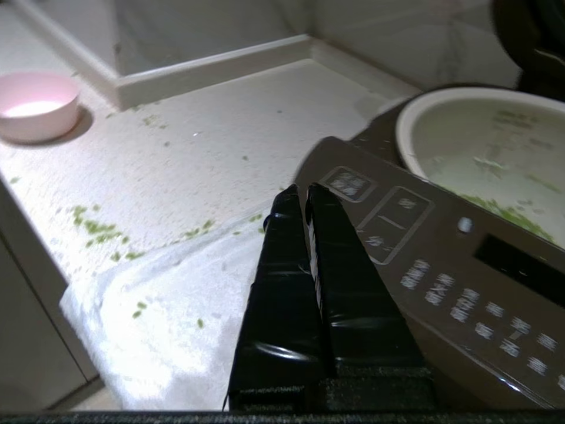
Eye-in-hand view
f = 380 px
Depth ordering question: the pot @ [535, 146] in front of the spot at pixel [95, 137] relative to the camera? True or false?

true

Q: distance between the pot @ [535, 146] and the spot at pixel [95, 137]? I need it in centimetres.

50.9 centimetres

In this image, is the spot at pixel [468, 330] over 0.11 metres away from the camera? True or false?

true

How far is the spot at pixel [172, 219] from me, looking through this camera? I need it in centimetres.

41.0 centimetres

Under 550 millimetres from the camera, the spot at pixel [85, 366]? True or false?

false

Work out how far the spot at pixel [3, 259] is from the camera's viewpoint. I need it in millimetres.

586 millimetres

